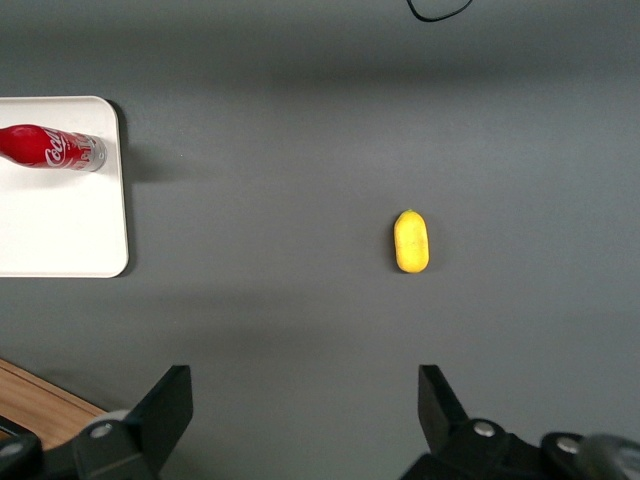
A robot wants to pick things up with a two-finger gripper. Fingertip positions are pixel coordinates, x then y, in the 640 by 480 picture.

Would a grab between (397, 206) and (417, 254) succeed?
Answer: No

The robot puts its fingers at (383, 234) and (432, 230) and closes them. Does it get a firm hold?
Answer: Yes

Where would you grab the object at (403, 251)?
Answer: [[386, 243], [431, 237]]

